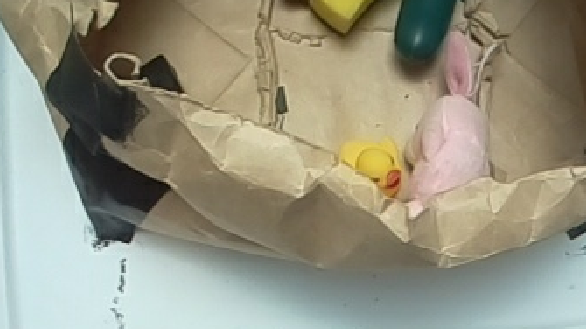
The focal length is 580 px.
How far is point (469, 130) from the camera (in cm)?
25.8
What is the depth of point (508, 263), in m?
0.288
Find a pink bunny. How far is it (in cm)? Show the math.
Pixel: (448, 146)
Opposite edges: (418, 122), (486, 125)
Apparent span = sqrt((486 - 418)^2 + (125 - 122)^2) = 68 px
True span: about 3.1 cm
Distance from the camera = focal length * true span / apparent span = 580 * 3.1 / 68 = 26.4 cm
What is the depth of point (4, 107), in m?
0.295
